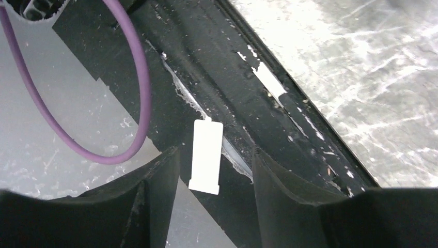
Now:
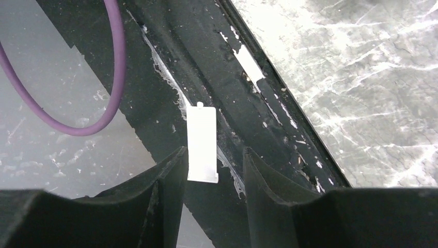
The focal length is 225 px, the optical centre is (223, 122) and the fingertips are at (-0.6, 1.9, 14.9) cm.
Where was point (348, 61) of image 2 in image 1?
[371, 68]
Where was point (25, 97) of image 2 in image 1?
[56, 129]
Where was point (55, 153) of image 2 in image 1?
[88, 180]
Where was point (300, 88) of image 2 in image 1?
[324, 99]
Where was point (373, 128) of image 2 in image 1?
[404, 133]
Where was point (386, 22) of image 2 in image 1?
[408, 26]
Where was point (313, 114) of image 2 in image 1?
[339, 125]
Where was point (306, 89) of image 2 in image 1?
[330, 99]
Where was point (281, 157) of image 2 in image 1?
[309, 169]
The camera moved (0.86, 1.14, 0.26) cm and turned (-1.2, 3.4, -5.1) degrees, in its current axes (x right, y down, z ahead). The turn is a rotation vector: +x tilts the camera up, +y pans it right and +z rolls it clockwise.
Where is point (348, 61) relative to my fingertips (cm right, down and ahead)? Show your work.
Match in image 1: (371, 68)
Lens distortion: small
Corrected for the turn = (371, 68) rotated by (1.2, -3.4, 5.1) degrees = (357, 77)
Parallax in y = 77 - 61 = 16 px
Pixels from centre = 77 - 122 = -45 px
Depth = (focal length * move down - pixels from centre * move ahead) / parallax = (225 * 1.14 - (-45) * 0.26) / 16 = (256.5 - (-11.7)) / 16 = 268.2 / 16 = 16.8 cm
Right of the camera: about 9.5 cm
Down from the camera: about -4.6 cm
Offset = (right, down, depth) - fingertips = (9.5, -4.6, 16.8) - (-0.6, 1.9, 14.9) = (10.1, -6.5, 1.9) cm
Would the fingertips close on that exact spot? no
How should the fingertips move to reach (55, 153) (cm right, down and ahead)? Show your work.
Match in image 1: (88, 180)
Lens distortion: small
Corrected for the turn = (88, 180) rotated by (1.2, -3.4, 5.1) degrees = (65, 164)
Parallax in y = 164 - 153 = 11 px
Pixels from centre = 164 - 122 = 42 px
Depth = (focal length * move down - pixels from centre * move ahead) / parallax = (225 * 1.14 - 42 * 0.26) / 11 = (256.5 - 10.92) / 11 = 245.58 / 11 = 22.3 cm
Right of the camera: about -16.9 cm
Down from the camera: about 3.0 cm
Offset = (right, down, depth) - fingertips = (-16.9, 3.0, 22.3) - (-0.6, 1.9, 14.9) = (-16.3, 1.1, 7.4) cm
Would the fingertips close on that exact spot? no
